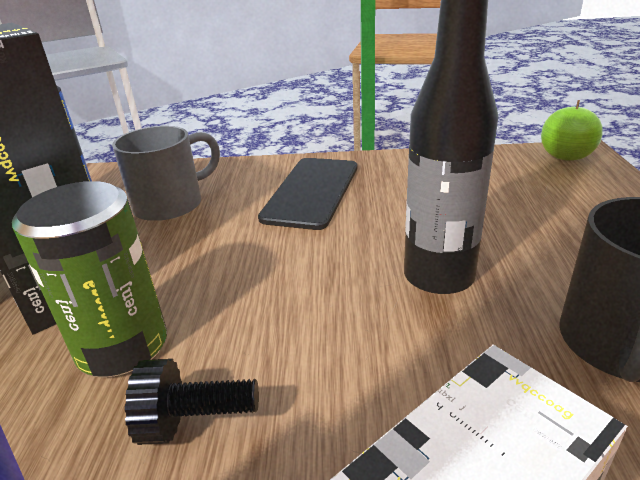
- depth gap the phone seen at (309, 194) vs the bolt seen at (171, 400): 25.4 cm
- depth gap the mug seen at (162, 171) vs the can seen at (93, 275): 20.3 cm
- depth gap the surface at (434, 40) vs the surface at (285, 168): 141.4 cm
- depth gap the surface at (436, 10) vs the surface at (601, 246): 349.0 cm
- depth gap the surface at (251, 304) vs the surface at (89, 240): 11.6 cm
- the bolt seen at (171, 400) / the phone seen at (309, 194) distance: 30.0 cm
